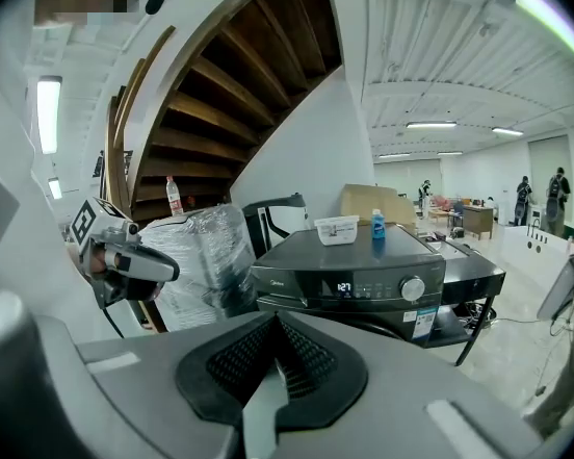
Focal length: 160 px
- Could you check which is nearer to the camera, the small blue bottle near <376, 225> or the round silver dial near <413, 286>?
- In the depth comparison of the small blue bottle near <376, 225> and the round silver dial near <413, 286>, the closer one is the round silver dial.
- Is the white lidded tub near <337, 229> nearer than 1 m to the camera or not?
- yes
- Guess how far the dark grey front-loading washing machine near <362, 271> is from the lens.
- The distance from the camera to the dark grey front-loading washing machine near <362, 271> is 0.375 m.
